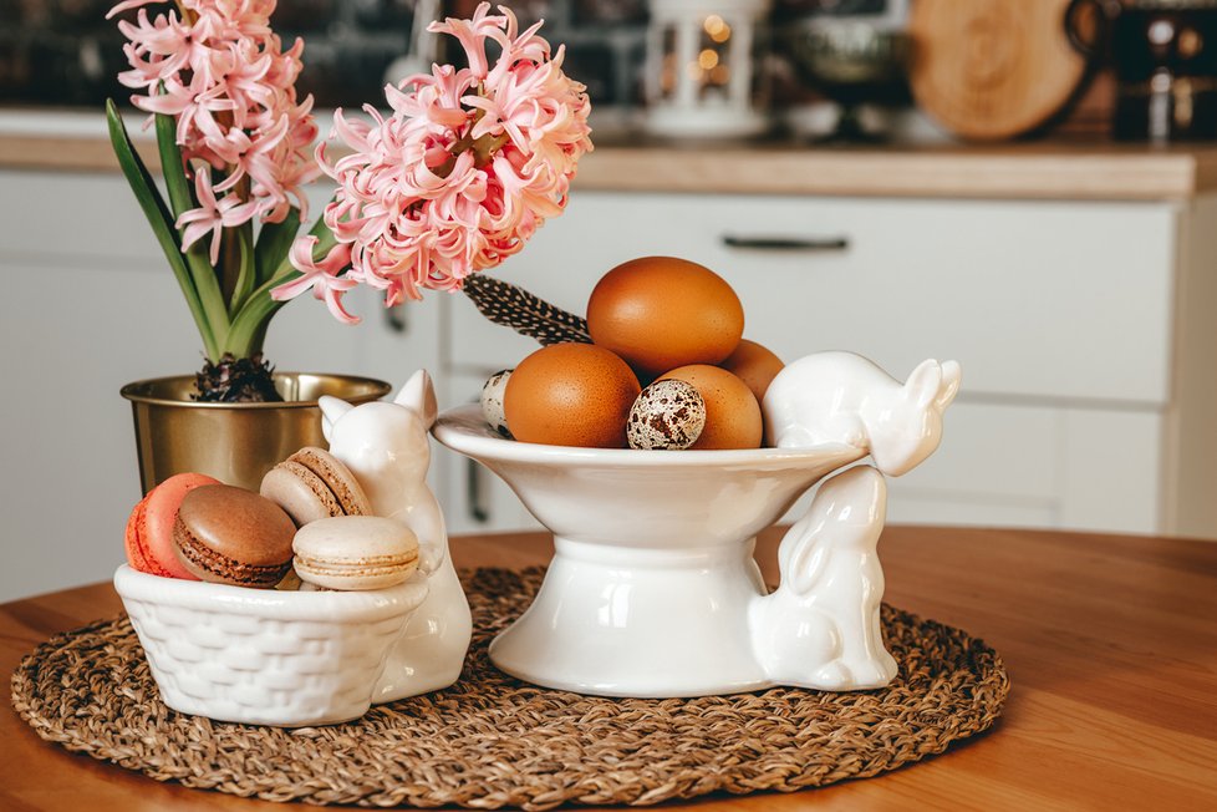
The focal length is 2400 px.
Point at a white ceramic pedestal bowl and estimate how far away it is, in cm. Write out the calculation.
Pixel: (642, 559)
Edge pixels: (437, 436), (881, 518)
Apparent span = sqrt((881 - 437)^2 + (518 - 436)^2) = 452 px
Actual span ≈ 17.2 cm
Depth = focal length * actual span / apparent span = 2400 * 17.2 / 452 = 91.3 cm
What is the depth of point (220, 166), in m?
1.007
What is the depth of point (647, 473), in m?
0.866
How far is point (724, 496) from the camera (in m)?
0.891
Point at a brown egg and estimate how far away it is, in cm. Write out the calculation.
Pixel: (665, 314)
Edge pixels: (587, 308), (743, 321)
Apparent span = sqrt((743 - 587)^2 + (321 - 308)^2) = 157 px
Actual span ≈ 5.9 cm
Depth = focal length * actual span / apparent span = 2400 * 5.9 / 157 = 90.2 cm
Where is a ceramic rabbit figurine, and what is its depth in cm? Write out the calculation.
Pixel: (414, 505)
Edge pixels: (382, 402), (439, 686)
Apparent span = sqrt((439 - 382)^2 + (686 - 402)^2) = 290 px
Actual span ≈ 10.9 cm
Depth = focal length * actual span / apparent span = 2400 * 10.9 / 290 = 90.2 cm
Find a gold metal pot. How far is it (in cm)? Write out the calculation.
Pixel: (233, 425)
Edge pixels: (136, 442), (387, 392)
Apparent span = sqrt((387 - 136)^2 + (442 - 392)^2) = 256 px
Actual span ≈ 10.4 cm
Depth = focal length * actual span / apparent span = 2400 * 10.4 / 256 = 97.5 cm
